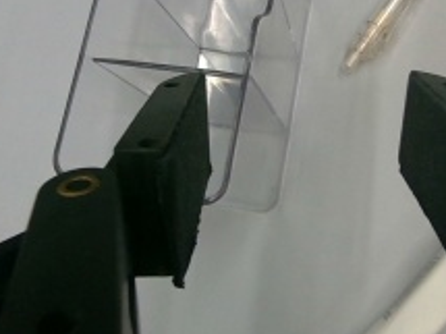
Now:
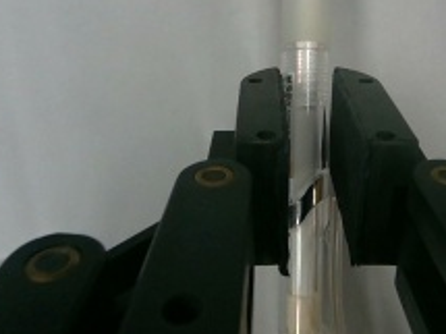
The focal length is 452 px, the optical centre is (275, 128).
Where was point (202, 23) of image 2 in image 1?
out of view
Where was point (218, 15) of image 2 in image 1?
out of view
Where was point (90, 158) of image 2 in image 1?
out of view
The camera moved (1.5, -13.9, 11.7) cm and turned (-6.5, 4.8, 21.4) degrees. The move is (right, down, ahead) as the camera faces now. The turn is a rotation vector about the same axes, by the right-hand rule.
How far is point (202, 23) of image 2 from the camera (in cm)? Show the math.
Match in image 1: out of view, so can't triangulate
Estimated depth ~ 12.9 cm
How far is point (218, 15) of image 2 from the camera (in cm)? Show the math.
Match in image 1: out of view, so can't triangulate
Estimated depth ~ 12.8 cm
